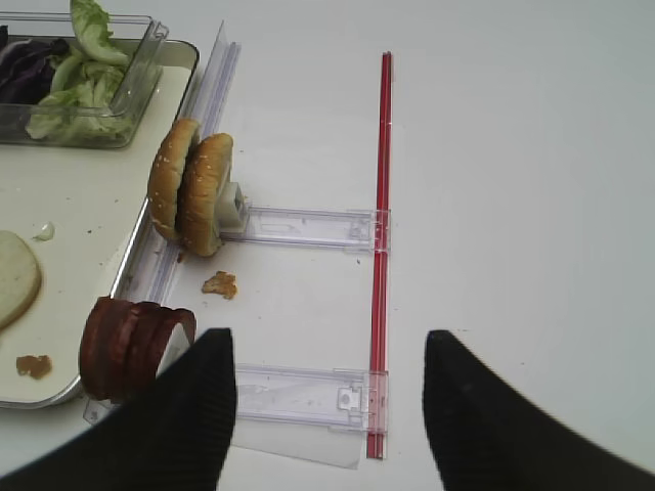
Fingertips to the tray at pixel (103, 220): how far?
About 343 mm straight-line.
Fingertips to the meat patties at pixel (128, 346): how far?
About 206 mm straight-line.
